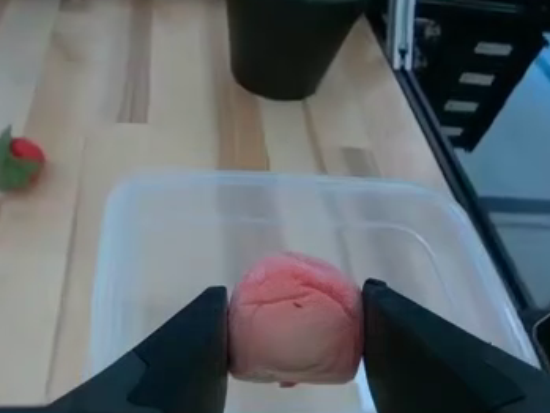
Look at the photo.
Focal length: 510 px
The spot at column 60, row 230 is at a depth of twelve inches.
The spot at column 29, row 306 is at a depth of ten inches.
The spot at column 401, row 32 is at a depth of twenty inches.
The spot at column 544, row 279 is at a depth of sixty inches.
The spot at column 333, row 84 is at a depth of nineteen inches.
